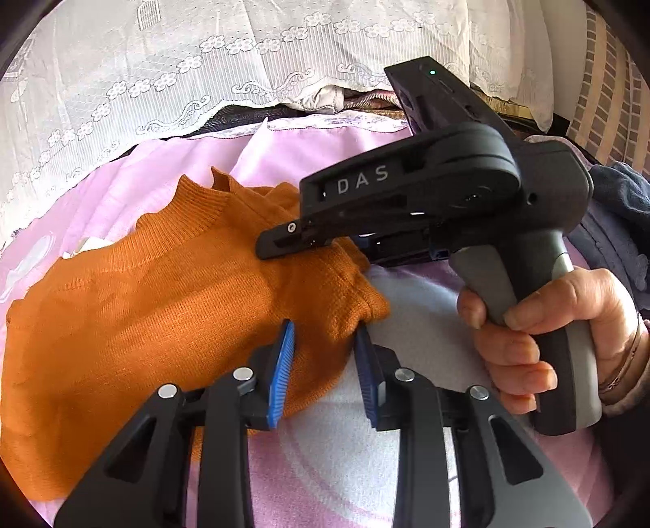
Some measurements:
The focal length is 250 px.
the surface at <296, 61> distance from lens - 380 mm
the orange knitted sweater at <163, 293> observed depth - 125 mm
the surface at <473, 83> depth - 392 mm
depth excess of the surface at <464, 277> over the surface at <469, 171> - 40 mm
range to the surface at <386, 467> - 82 mm
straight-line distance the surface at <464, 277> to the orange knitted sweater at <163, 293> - 160 mm
